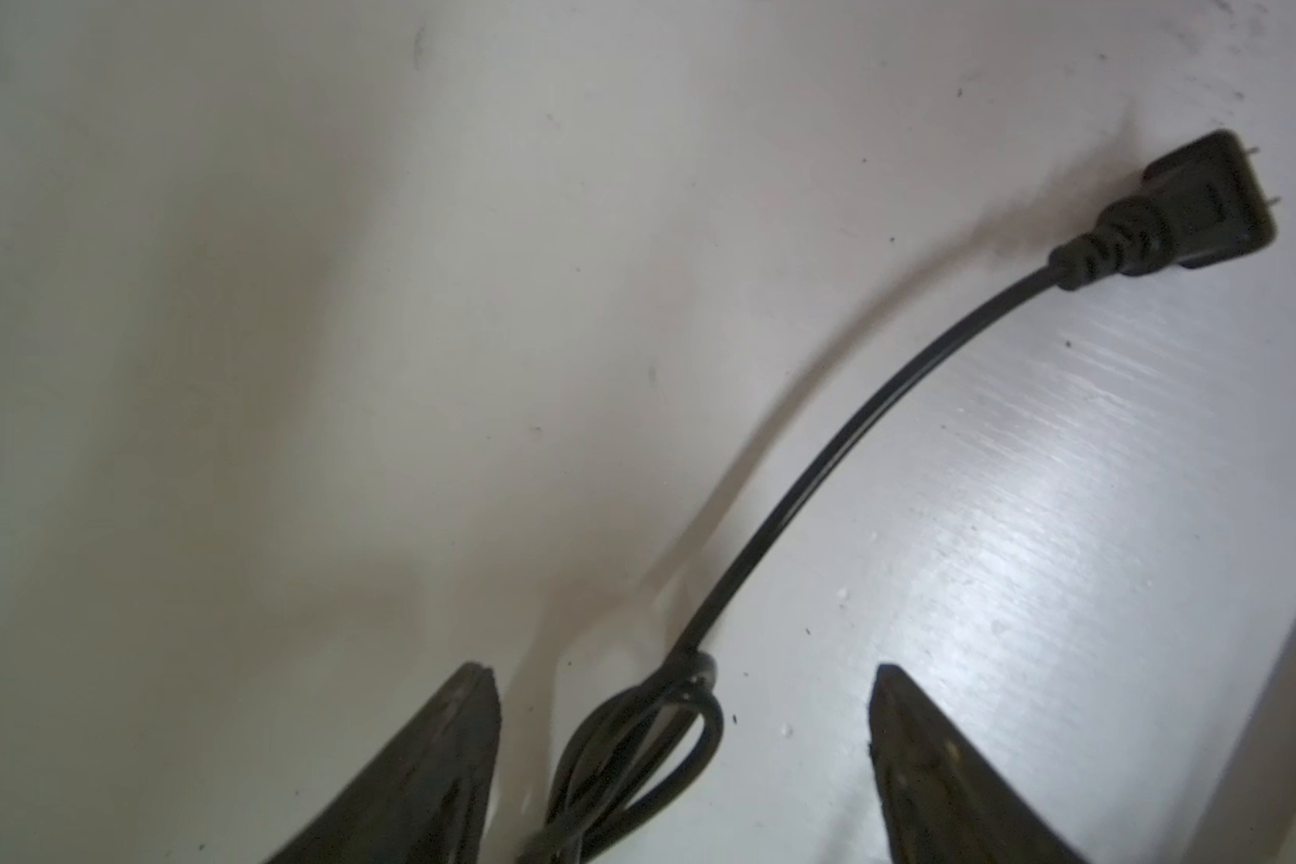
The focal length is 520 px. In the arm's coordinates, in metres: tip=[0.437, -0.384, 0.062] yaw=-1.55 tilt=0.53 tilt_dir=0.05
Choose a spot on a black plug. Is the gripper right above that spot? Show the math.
Black plug: pixel (1198, 219)
Going straight down, the gripper lands at: (683, 617)
Offset right in the image ≈ 0.118 m
Offset up in the image ≈ 0.090 m
Image right, in the arm's axes = (cos(yaw), sin(yaw)) = (cos(-1.55), sin(-1.55)) = (0.021, -1.000)
Image up, in the arm's axes = (-sin(yaw), cos(yaw)) = (1.000, 0.021)
Move = offset right · image right + offset up · image up = 0.118 · (0.021, -1.000) + 0.090 · (1.000, 0.021) = (0.092, -0.116) m
New position = tip + move = (0.437, -0.384) + (0.092, -0.116) = (0.529, -0.500) m
Distance to move = √(0.092² + (-0.116)²) = 0.148 m
Lined up (within 0.02 m)? 0.148 ≥ 0.02, so no
